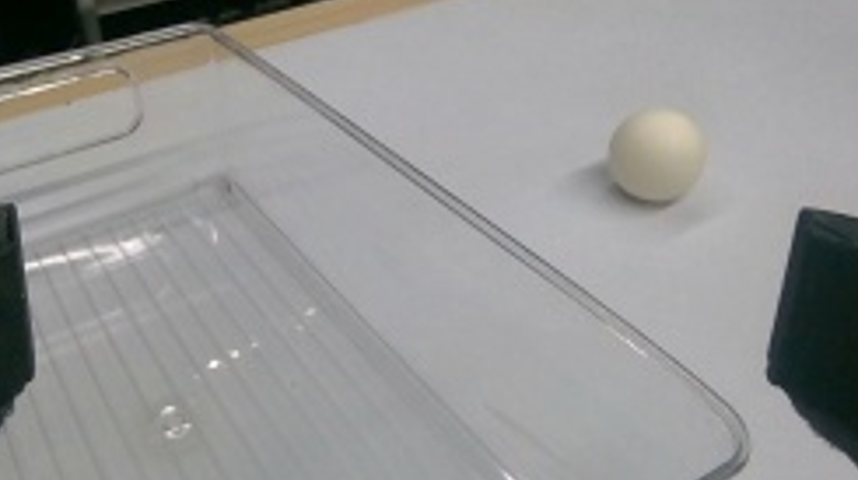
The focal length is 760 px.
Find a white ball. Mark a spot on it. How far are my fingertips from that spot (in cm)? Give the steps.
Where the fingertips would meet: at (397, 233), depth ≈ 11.4 cm
White ball: at (660, 152), depth ≈ 31.7 cm
Forward = object depth - fingertip depth = 31.7 - 11.4 = 20.3 cm
Right of the fingertips ≈ 12.7 cm
Down from the fingertips ≈ -2.0 cm
Distance = √(forward² + right² + down²) = √(20.3² + 12.7² + (-2.0)²) = 24.0 cm
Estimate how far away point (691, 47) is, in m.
0.48
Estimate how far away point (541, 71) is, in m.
0.45
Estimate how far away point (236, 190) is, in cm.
35.4
